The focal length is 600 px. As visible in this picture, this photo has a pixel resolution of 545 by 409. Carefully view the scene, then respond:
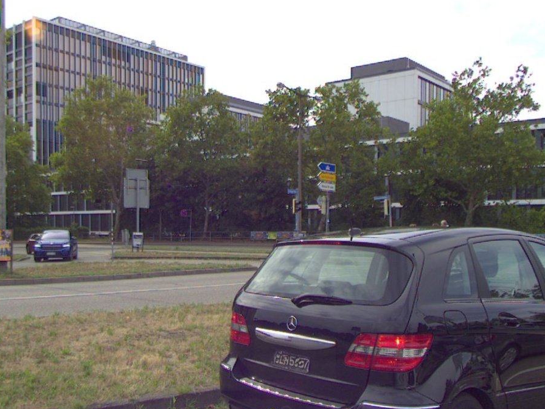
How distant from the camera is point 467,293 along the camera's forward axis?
3820mm

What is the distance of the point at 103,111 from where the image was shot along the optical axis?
2550 inches

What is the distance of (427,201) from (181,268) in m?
33.3

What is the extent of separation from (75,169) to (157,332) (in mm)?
62675

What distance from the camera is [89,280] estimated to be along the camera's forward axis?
1497 centimetres

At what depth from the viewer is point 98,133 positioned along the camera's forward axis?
64401mm

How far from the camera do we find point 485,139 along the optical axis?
4449 cm

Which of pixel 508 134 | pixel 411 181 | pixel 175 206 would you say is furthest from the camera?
pixel 175 206

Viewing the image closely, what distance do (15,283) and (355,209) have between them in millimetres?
38357

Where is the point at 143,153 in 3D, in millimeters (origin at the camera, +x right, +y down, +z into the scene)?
(-13839, -5195, 63239)

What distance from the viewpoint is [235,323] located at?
4.32 meters

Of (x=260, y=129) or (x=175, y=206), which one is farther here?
(x=175, y=206)

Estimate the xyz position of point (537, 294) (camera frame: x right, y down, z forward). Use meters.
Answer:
(1.83, 0.61, 4.35)

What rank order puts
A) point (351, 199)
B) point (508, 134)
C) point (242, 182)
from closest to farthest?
point (508, 134) < point (351, 199) < point (242, 182)

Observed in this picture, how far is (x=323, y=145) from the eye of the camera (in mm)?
47291

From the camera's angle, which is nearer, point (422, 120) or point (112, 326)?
point (112, 326)

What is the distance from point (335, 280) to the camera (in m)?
5.24

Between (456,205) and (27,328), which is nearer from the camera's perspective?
(27,328)

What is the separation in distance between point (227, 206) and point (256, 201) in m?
3.60

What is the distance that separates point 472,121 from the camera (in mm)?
43152

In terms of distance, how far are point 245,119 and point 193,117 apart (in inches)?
231

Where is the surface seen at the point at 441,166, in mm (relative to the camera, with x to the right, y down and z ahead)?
(11910, -2555, 44512)

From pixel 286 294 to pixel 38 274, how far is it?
13.6 m
